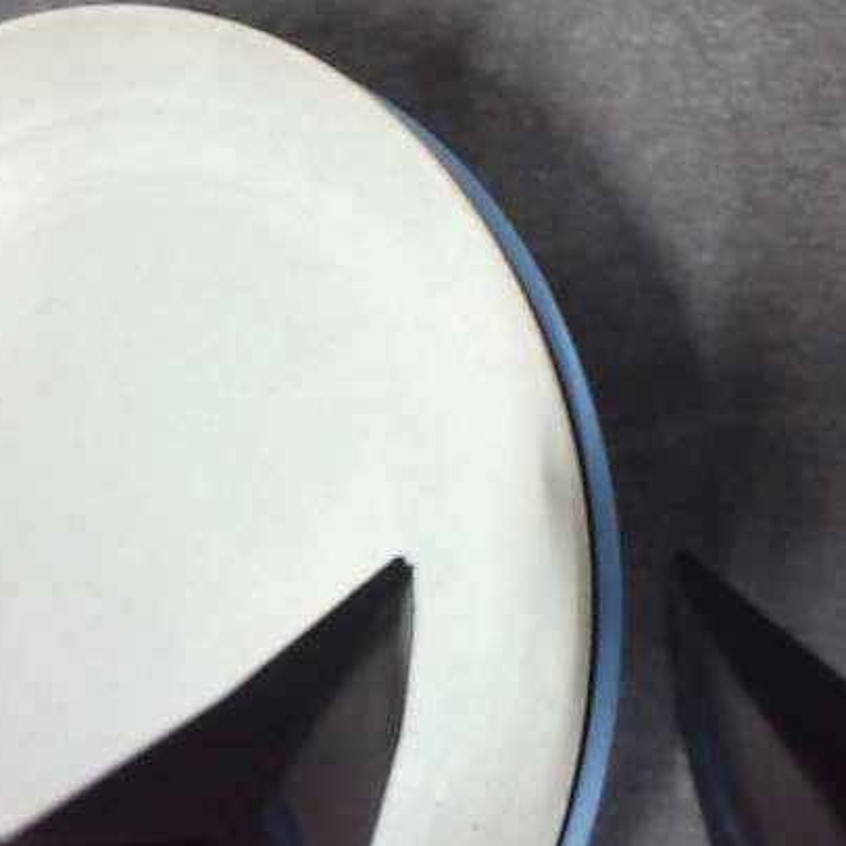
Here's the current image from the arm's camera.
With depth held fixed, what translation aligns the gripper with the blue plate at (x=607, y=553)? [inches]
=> right by 0.4 inches; up by 0.0 inches
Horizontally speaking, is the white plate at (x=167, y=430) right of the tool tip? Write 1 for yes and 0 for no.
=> 0
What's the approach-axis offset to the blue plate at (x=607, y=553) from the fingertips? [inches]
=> about 0.3 inches
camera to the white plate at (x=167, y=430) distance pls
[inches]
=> about 7.2 inches
